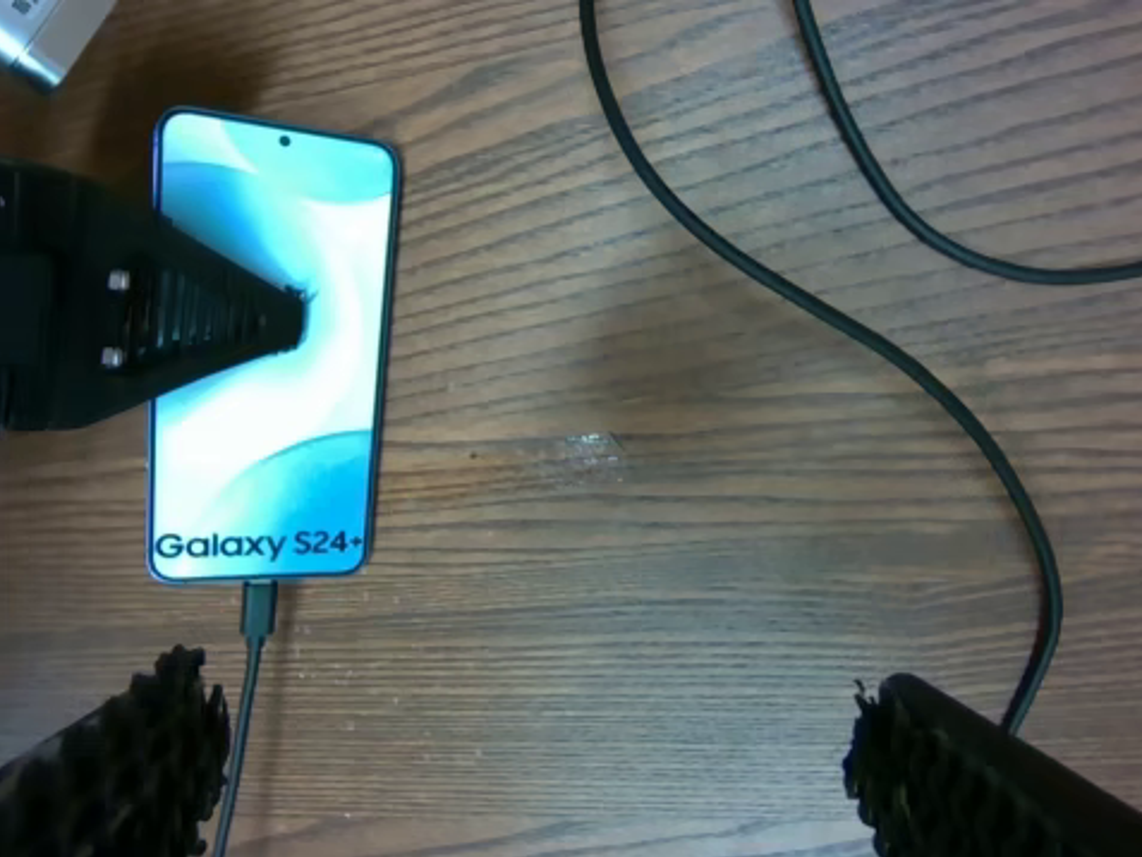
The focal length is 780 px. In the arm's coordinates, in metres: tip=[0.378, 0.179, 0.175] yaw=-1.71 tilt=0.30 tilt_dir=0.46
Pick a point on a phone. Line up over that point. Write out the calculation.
Phone: at (281, 192)
Spot straight below the gripper: (649, 434)
Offset right in the image ≈ -0.125 m
Offset up in the image ≈ 0.082 m
Image right, in the arm's axes = (cos(yaw), sin(yaw)) = (cos(-1.71), sin(-1.71)) = (-0.139, -0.990)
Image up, in the arm's axes = (-sin(yaw), cos(yaw)) = (0.990, -0.139)
Move = offset right · image right + offset up · image up = -0.125 · (-0.139, -0.990) + 0.082 · (0.990, -0.139) = (0.099, 0.112) m
Target = tip + move = (0.378, 0.179) + (0.099, 0.112) = (0.477, 0.291) m
Length of the move = √(0.099² + 0.112²) = 0.149 m
Lined up before the move (within 0.02 m)? 0.149 ≥ 0.02, so no
